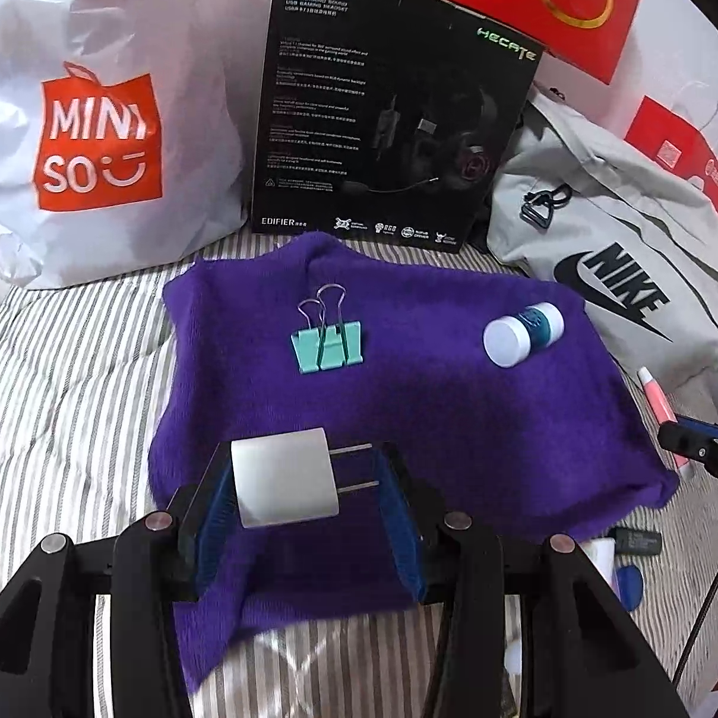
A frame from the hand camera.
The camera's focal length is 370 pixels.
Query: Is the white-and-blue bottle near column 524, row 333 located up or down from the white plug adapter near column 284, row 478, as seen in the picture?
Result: Up.
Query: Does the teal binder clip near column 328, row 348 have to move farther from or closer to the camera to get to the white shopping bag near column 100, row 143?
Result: Closer.
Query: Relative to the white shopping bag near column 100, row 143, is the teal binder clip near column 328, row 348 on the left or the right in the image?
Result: Right.
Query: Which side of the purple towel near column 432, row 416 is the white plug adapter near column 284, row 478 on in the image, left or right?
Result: Left.
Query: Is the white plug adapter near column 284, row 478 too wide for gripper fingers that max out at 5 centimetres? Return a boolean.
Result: False
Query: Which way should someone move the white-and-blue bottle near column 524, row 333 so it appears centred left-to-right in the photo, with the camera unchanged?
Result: Left.
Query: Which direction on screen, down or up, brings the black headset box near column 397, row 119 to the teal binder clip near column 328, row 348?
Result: Down.
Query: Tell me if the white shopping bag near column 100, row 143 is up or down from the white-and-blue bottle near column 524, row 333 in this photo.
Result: Up.
